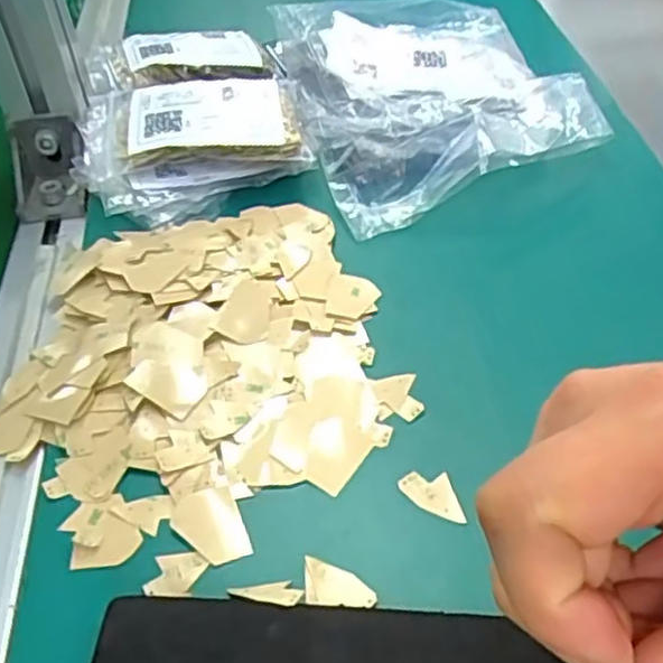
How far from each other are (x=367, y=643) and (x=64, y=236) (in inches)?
10.50

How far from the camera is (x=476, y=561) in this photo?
0.263 meters

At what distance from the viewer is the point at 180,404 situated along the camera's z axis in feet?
1.023

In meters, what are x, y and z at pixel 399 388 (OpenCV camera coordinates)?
(0.027, 0.023, 0.322)

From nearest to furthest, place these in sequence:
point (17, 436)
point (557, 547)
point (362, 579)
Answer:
point (557, 547) → point (362, 579) → point (17, 436)

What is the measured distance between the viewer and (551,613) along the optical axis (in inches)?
5.50

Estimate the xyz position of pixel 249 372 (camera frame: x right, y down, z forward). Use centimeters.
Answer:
(-3.4, 1.7, 32.4)

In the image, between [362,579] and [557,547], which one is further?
[362,579]

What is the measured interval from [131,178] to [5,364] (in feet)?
0.372

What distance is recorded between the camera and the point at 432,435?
0.306 metres

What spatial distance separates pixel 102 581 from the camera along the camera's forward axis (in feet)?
0.871

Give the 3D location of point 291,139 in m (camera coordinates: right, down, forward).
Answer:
(-0.020, -0.099, 0.405)

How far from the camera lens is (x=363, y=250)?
1.254 ft

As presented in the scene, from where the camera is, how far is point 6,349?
13.68 inches

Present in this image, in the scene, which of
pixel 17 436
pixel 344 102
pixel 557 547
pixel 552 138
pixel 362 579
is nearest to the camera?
pixel 557 547

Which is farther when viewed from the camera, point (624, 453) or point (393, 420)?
point (393, 420)

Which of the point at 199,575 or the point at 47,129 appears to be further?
the point at 47,129

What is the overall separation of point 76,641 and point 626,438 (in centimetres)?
18.7

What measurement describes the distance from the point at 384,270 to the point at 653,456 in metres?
0.239

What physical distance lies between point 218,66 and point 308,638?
0.350 m

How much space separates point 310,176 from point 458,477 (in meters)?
0.191

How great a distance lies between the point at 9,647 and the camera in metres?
0.253

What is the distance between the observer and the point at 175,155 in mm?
398
